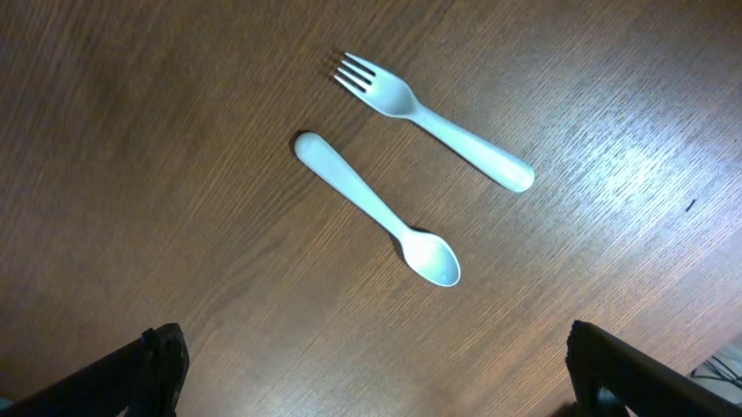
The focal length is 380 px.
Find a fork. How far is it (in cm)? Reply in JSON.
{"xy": [383, 90], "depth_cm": 25.1}
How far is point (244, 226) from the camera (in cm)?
28.9
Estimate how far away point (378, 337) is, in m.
0.33
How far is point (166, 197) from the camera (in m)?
0.28
